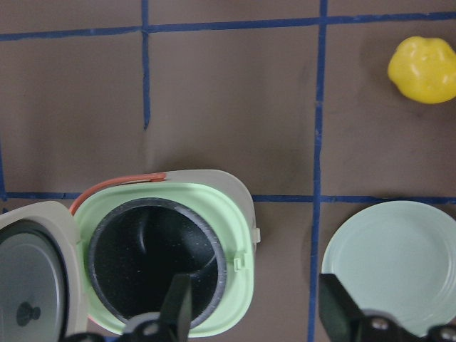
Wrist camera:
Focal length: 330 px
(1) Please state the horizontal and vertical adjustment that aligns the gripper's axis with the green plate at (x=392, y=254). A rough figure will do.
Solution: 21 centimetres right; 9 centimetres down.
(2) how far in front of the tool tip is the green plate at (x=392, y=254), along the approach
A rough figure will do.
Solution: 29 centimetres.
